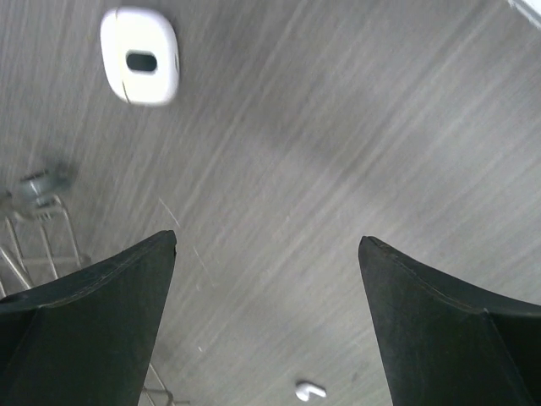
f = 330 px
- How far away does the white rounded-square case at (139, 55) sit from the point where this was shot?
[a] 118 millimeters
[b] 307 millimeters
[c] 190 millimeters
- [c]
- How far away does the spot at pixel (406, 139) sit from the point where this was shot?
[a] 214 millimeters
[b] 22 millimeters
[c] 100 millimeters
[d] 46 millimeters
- [a]
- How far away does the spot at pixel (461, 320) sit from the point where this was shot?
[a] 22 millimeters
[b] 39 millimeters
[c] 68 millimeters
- [c]
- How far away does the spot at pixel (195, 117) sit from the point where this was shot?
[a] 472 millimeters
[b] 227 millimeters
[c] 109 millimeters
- [b]
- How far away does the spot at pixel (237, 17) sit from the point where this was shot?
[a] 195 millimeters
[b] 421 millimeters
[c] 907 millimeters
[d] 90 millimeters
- [a]
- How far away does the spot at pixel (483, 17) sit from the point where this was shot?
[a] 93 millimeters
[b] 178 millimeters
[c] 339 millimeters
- [b]
